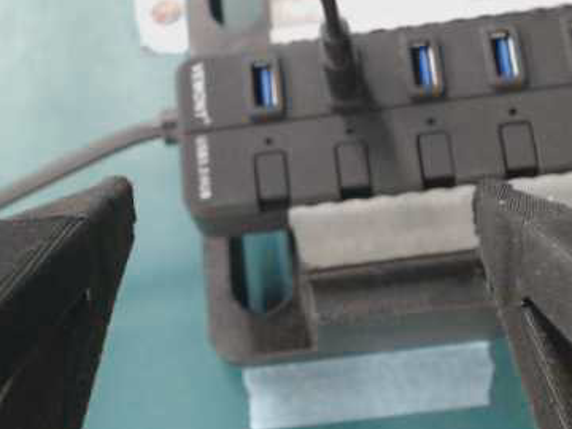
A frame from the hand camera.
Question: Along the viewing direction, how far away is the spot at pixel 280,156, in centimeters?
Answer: 26.3 centimeters

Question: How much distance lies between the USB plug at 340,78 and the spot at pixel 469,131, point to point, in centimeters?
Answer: 3.6 centimeters

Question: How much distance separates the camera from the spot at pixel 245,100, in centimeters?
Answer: 26.8 centimeters

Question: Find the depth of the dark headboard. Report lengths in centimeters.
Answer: This image doesn't seem to have a dark headboard in it.

